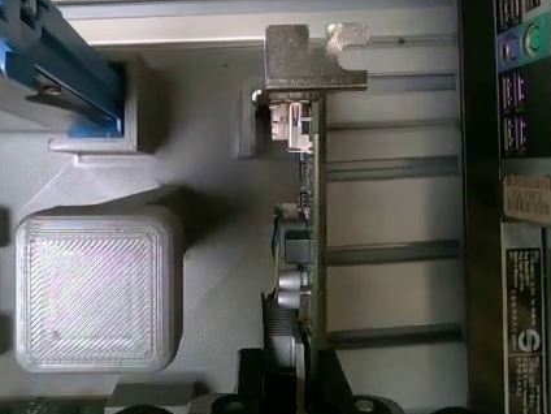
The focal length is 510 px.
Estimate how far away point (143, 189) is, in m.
0.229
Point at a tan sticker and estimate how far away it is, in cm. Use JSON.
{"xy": [532, 198], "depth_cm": 19.9}
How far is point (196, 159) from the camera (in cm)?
23.0
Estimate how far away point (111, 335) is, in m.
0.087
